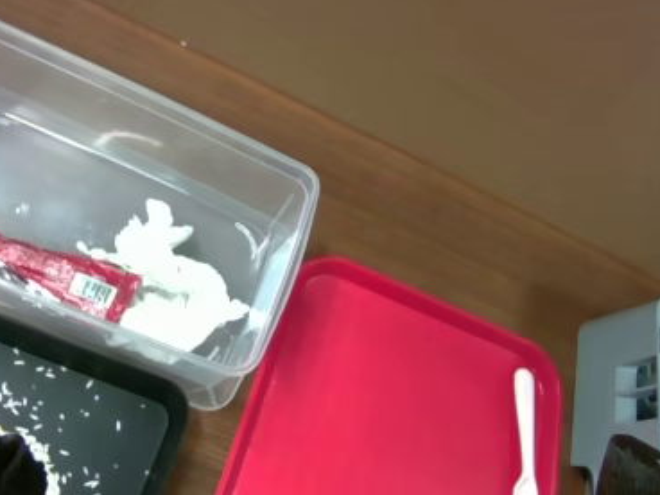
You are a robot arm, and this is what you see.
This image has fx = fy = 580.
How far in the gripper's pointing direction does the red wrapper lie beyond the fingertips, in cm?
32 cm.

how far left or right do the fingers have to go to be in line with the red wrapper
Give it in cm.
Left: 18 cm.

